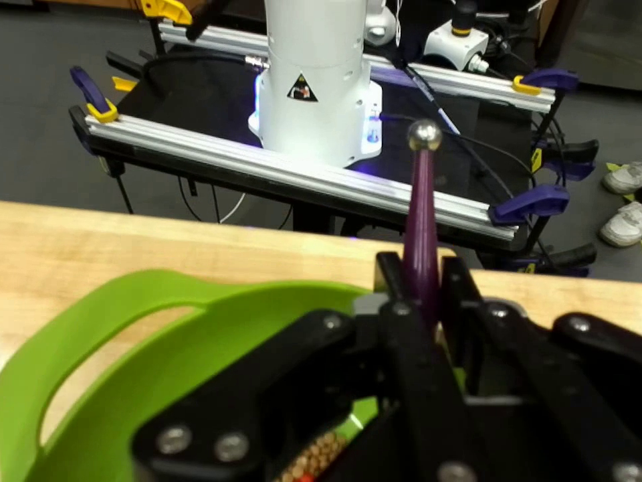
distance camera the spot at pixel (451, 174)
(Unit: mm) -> About 628 mm.
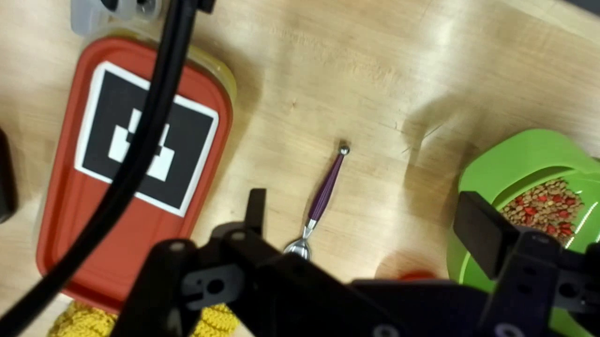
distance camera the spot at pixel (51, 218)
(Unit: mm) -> About 265 mm.
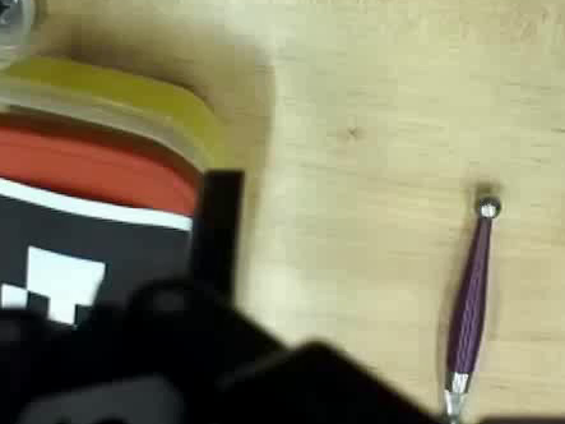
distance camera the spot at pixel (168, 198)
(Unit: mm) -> About 314 mm.
